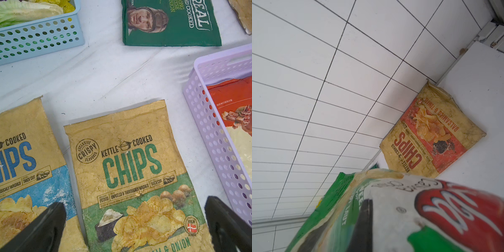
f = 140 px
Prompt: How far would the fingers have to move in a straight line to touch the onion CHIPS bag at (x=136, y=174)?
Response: 17.6 cm

